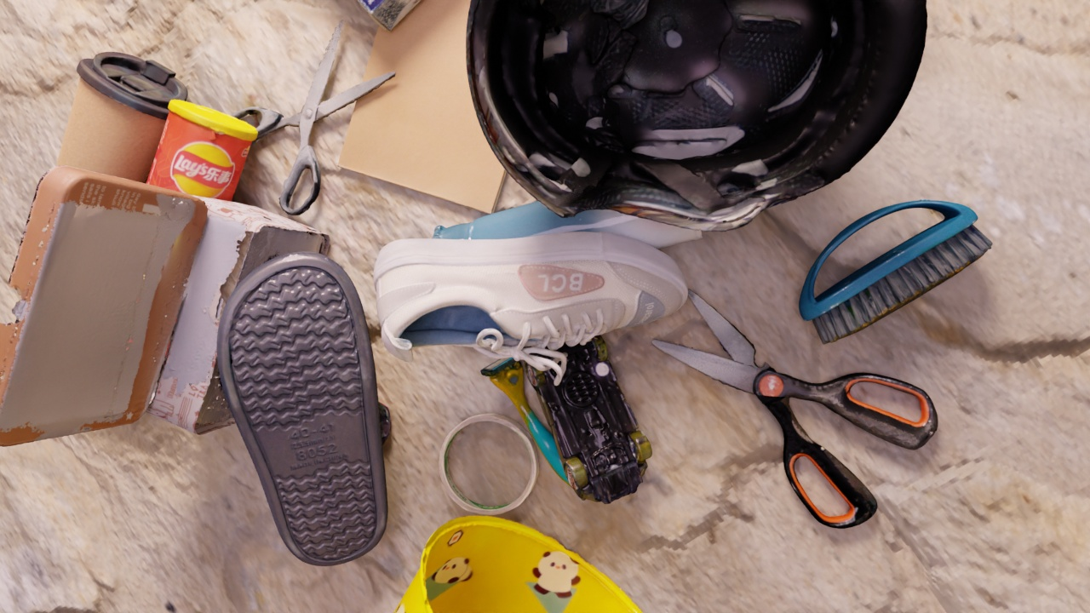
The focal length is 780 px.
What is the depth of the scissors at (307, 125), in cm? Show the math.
Opposite edges: (394, 76), (282, 189)
Actual size across the line of sight ~ 14.0 cm
Size in pixels = sqrt((394 - 282)**2 + (189 - 76)**2) = 159 px
Depth = focal length * actual size / size in pixels = 780 * 14.0 / 159 = 68.7 cm
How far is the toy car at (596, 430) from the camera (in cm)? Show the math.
Opposite edges: (562, 348), (627, 495)
Actual size across the line of sight ~ 13.0 cm
Size in pixels = sqrt((627 - 562)**2 + (495 - 348)**2) = 161 px
Depth = focal length * actual size / size in pixels = 780 * 13.0 / 161 = 63.0 cm
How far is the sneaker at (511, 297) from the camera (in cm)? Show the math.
Opposite edges: (378, 312), (687, 299)
Actual size across the line of sight ~ 22.8 cm
Size in pixels = sqrt((687 - 378)**2 + (312 - 299)**2) = 309 px
Depth = focal length * actual size / size in pixels = 780 * 22.8 / 309 = 57.6 cm
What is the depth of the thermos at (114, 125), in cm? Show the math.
Opposite edges: (136, 56), (111, 175)
Actual size across the line of sight ~ 10.8 cm
Size in pixels = sqrt((136 - 111)**2 + (175 - 56)**2) = 122 px
Depth = focal length * actual size / size in pixels = 780 * 10.8 / 122 = 69.0 cm
